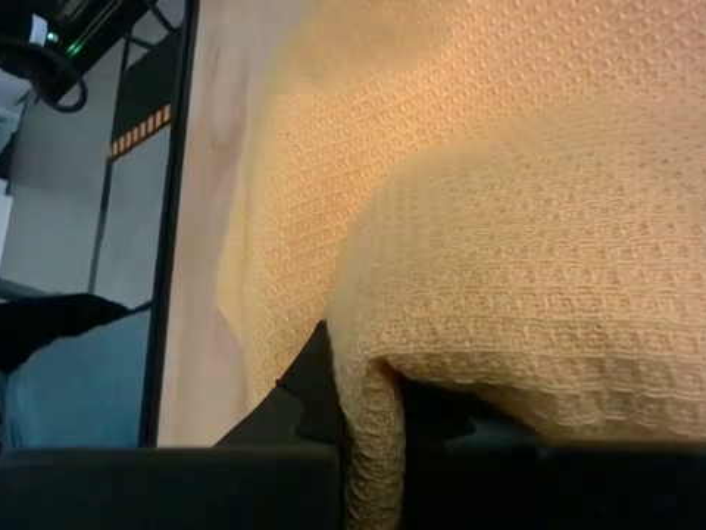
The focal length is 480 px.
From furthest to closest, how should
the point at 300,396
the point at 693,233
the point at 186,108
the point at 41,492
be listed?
the point at 186,108 > the point at 693,233 > the point at 300,396 > the point at 41,492

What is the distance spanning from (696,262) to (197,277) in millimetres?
232

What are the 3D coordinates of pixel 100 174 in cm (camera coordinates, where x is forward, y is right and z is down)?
(227.3, -124.9, -44.9)

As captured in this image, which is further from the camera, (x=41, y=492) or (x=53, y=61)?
(x=53, y=61)

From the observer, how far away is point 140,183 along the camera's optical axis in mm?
1982

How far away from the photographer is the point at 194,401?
240mm

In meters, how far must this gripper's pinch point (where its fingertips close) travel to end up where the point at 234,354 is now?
0.138

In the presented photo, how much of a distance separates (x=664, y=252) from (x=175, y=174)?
28.8cm

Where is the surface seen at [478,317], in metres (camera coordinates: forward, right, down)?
(0.077, 0.020, 0.008)

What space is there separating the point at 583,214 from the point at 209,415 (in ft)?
0.654

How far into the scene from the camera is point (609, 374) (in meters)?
0.079

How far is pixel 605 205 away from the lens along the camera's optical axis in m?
0.092

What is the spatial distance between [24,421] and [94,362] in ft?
0.477

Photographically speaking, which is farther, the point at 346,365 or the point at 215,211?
the point at 215,211

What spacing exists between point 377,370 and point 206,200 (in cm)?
22.8

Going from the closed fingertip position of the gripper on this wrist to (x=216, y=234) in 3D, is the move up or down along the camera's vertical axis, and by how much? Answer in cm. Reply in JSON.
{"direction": "up", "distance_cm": 3.6}

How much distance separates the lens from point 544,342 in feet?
0.254

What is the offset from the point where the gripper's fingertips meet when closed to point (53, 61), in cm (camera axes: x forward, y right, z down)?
(35.9, -31.2, -22.9)

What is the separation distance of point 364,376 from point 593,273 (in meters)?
0.043

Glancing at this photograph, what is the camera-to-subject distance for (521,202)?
94mm

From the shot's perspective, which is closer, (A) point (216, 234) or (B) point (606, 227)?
(B) point (606, 227)

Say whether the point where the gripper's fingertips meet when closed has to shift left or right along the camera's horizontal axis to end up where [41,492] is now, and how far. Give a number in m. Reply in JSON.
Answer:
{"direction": "left", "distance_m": 0.025}

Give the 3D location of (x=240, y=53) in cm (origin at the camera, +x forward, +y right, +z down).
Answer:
(29.4, -7.1, -13.2)

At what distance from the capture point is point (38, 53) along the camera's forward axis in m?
0.462

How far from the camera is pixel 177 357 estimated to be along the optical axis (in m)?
0.260

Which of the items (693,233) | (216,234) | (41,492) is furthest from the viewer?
(216,234)

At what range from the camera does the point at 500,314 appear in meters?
0.078
